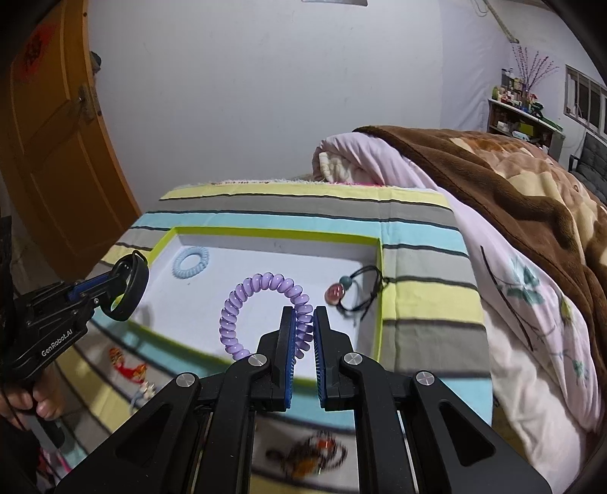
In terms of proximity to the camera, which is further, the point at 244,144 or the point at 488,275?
the point at 244,144

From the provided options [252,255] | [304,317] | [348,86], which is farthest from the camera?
[348,86]

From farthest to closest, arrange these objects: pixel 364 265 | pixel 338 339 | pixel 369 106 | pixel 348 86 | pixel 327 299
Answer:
pixel 369 106
pixel 348 86
pixel 364 265
pixel 327 299
pixel 338 339

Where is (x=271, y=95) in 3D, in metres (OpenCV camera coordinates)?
(-0.165, -0.848, 1.024)

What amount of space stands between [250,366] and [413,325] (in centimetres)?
16.9

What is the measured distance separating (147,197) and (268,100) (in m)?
0.928

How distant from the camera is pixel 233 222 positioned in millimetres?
345

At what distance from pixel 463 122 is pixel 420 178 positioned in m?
1.711

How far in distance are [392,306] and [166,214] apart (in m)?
0.424

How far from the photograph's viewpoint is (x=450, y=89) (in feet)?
3.781

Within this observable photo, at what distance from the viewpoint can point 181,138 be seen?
1.040 m

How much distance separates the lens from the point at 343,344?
0.088m

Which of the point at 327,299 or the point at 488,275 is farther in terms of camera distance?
the point at 488,275

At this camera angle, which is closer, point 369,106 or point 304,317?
point 304,317

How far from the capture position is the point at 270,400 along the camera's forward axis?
0.062 metres

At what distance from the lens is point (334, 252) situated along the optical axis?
261 millimetres

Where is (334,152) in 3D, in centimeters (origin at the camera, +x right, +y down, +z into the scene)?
(9.4, -29.7, 62.5)

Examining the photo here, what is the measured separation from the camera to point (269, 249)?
28.3 centimetres

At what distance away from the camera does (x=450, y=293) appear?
0.207 m

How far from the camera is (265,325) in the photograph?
8.36 inches

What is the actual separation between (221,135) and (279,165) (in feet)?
1.281

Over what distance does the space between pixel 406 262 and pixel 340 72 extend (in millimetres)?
1283

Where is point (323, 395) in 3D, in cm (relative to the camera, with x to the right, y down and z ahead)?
(0.7, 4.5, 6.5)
